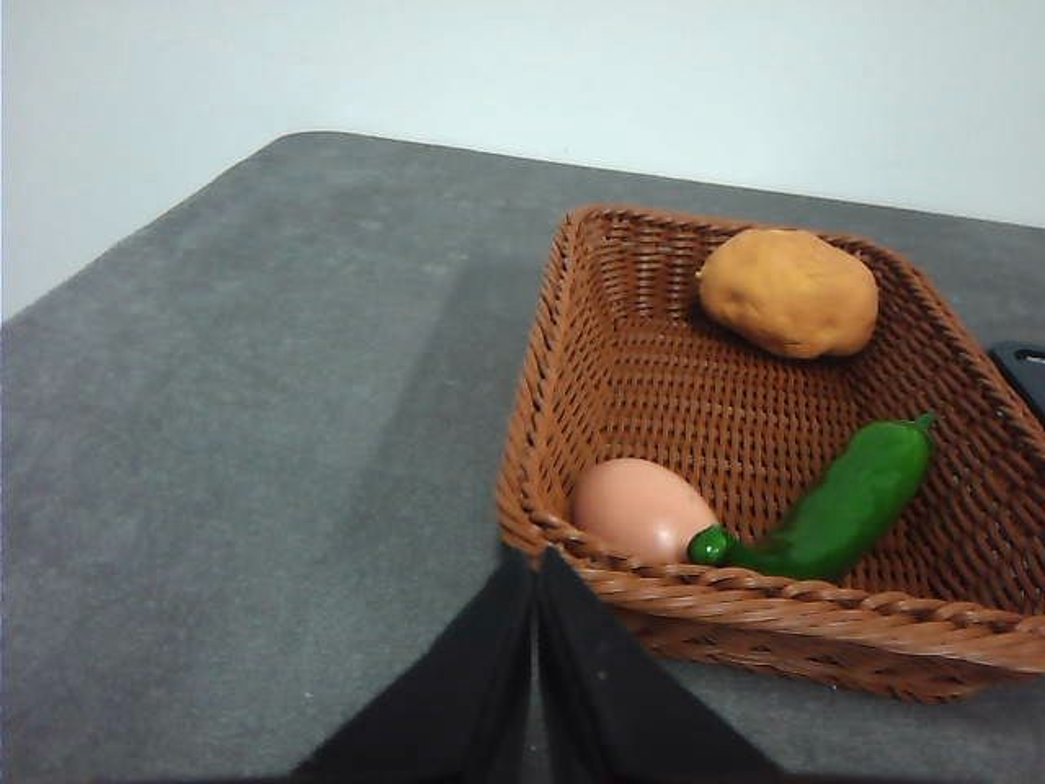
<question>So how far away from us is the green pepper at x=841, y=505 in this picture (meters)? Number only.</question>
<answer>0.266</answer>
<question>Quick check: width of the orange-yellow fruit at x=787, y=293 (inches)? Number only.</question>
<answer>2.5</answer>
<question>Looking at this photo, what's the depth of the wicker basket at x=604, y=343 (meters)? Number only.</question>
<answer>0.387</answer>
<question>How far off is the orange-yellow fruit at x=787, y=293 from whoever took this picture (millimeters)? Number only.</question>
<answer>367</answer>
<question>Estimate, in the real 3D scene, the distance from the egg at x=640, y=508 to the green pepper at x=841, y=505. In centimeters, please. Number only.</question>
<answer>7.9</answer>
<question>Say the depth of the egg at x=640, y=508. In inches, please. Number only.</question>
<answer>9.5</answer>
